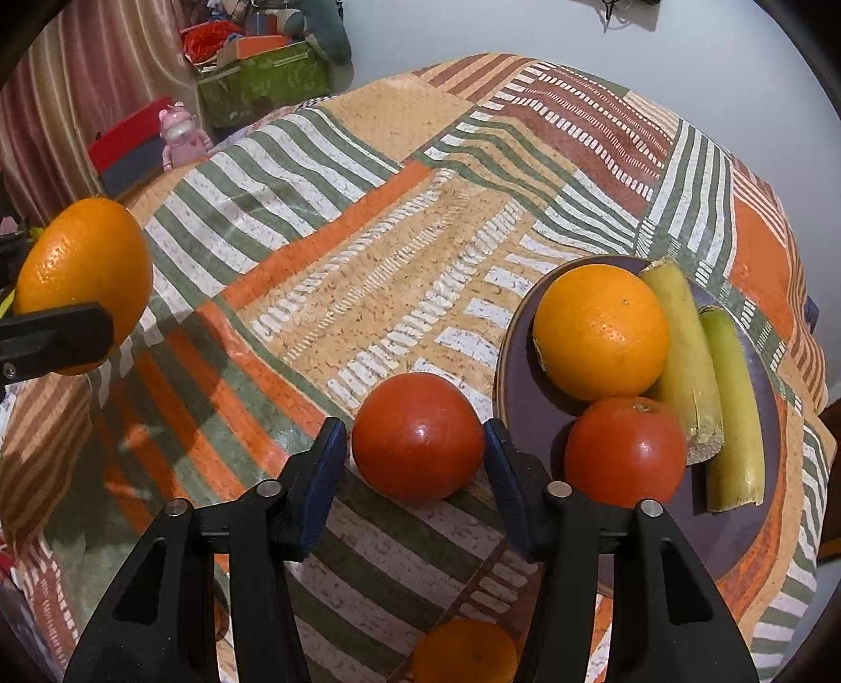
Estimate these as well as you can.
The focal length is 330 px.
Would pulling the pink toy to the right bring it closer to the centre of the photo?
[A] yes [B] no
A
If a fog effect that thickens with distance were added to this image, which of the pink toy or the small orange near <600, 333> would look more washed out?
[A] the pink toy [B] the small orange
A
If image x increased to the left instead, would the x of the pink toy minus the x of the small orange near <600, 333> be negative or positive?
[A] positive [B] negative
A
Rotate the picture 90 degrees clockwise. Does the red tomato near <416, 437> end up above or below the small orange near <600, 333>?
[A] above [B] below
A
